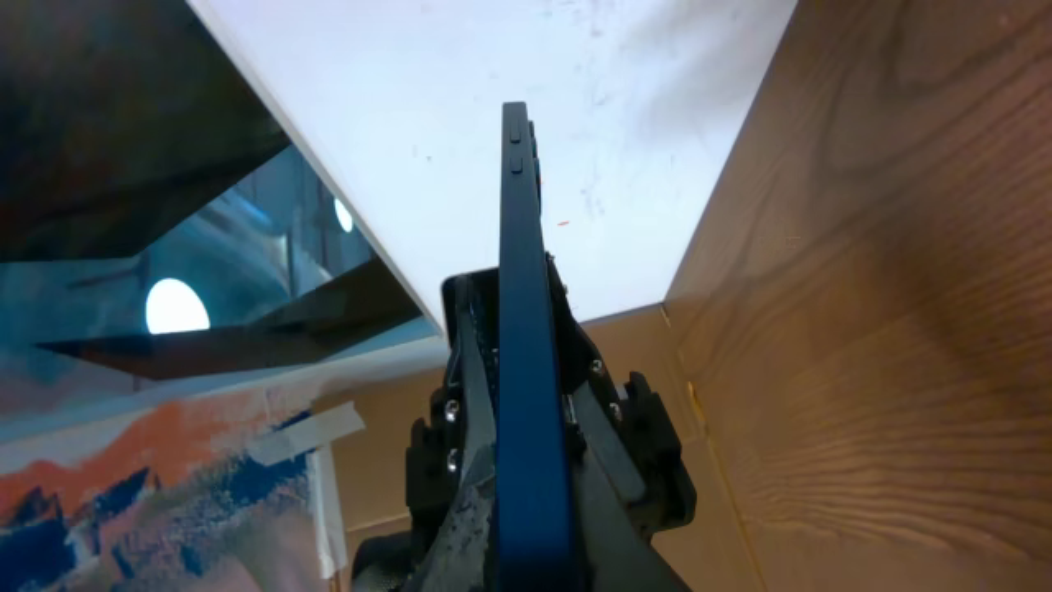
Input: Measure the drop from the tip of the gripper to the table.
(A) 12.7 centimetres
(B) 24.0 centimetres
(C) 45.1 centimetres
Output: B
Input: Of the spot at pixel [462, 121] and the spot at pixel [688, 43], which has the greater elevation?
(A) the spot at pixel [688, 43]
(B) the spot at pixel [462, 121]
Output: B
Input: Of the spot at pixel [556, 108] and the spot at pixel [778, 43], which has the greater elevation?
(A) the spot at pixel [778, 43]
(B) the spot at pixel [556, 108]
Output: B
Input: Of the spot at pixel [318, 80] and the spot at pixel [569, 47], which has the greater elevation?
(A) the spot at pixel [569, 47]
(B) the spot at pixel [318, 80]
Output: B
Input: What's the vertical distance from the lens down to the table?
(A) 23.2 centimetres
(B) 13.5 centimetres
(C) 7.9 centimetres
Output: A
